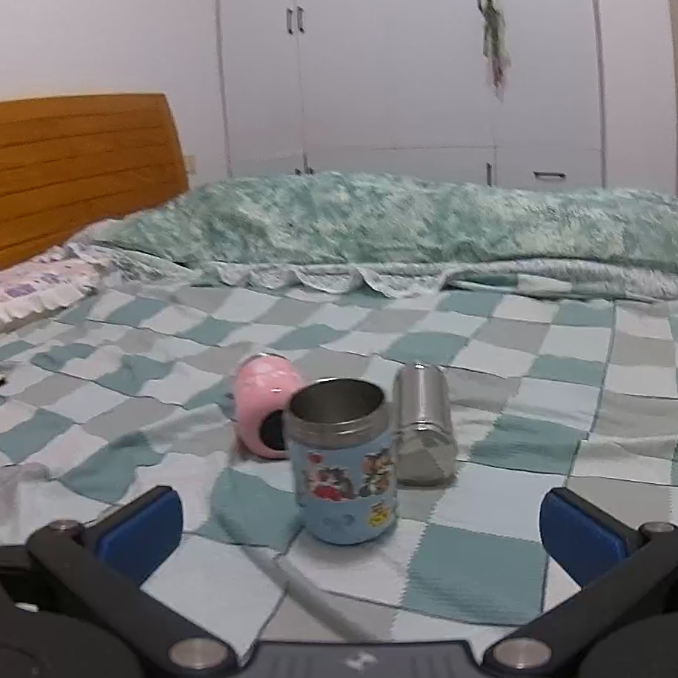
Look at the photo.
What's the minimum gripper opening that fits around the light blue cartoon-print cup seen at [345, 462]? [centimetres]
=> 7.5 centimetres
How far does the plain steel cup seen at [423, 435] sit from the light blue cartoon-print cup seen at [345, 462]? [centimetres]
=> 11.5 centimetres
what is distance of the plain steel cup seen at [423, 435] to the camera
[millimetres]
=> 473 millimetres
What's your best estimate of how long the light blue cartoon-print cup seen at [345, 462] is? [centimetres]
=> 13.1 centimetres
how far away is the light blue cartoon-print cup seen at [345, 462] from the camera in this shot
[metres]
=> 0.378 metres
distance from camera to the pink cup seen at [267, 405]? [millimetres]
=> 517 millimetres
